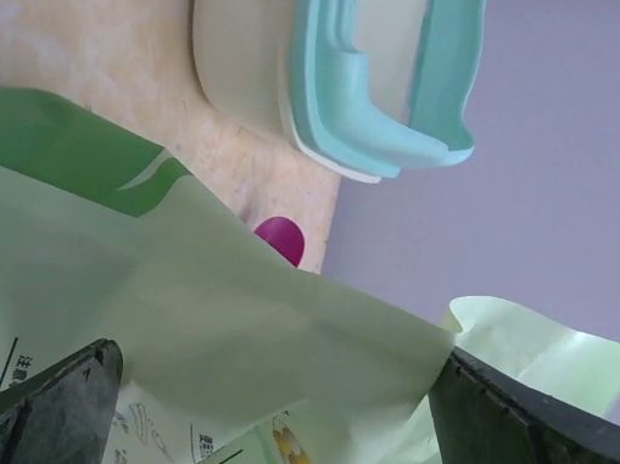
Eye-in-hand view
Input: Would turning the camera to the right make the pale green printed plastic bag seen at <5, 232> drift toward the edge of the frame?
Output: yes
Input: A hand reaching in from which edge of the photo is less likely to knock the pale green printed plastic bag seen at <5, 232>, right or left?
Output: right
